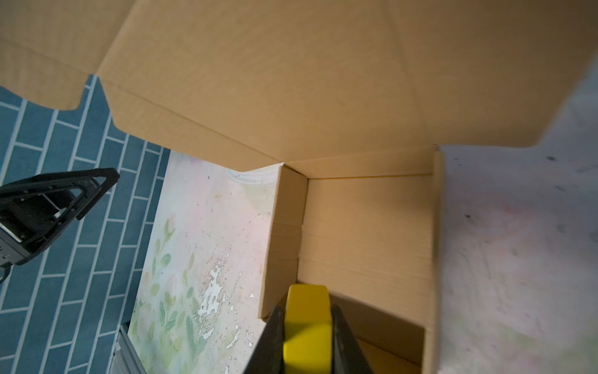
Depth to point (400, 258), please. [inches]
7.6in
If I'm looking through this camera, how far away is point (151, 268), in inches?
20.7in
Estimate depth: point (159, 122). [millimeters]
152mm
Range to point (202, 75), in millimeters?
104mm
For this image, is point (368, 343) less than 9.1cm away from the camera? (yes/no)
No
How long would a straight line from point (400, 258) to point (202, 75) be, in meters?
0.198m
